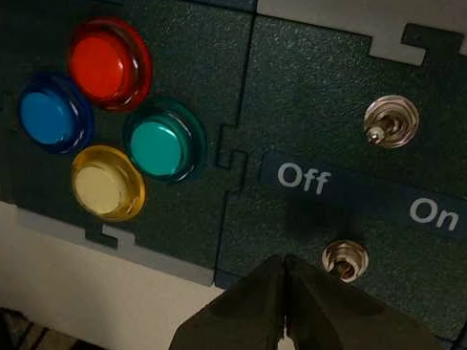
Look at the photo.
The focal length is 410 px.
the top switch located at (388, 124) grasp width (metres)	0.017
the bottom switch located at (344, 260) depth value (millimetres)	149
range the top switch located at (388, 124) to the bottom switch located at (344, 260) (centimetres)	5.2
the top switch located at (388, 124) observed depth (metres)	0.127
